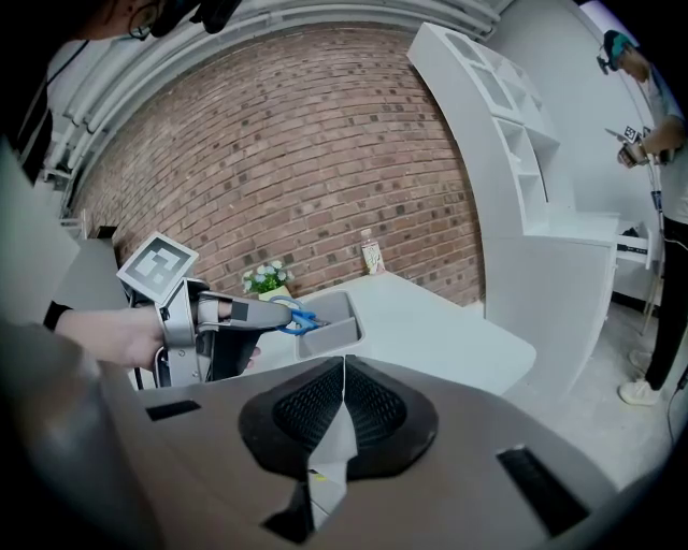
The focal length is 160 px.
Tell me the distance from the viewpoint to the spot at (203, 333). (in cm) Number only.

14

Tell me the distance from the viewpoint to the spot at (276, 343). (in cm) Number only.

35

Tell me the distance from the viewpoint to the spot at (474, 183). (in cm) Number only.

60

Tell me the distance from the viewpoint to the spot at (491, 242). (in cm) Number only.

63

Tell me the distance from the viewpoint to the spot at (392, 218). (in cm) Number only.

68

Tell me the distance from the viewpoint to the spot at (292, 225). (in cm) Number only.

64

